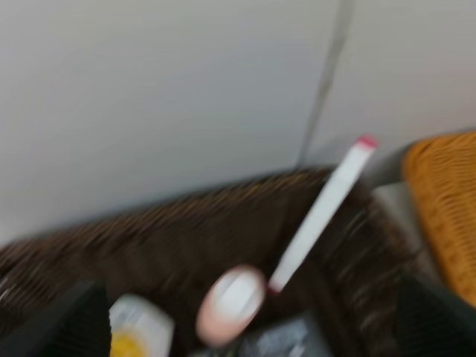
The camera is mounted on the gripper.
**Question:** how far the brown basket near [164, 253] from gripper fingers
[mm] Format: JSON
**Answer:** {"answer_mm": 249}

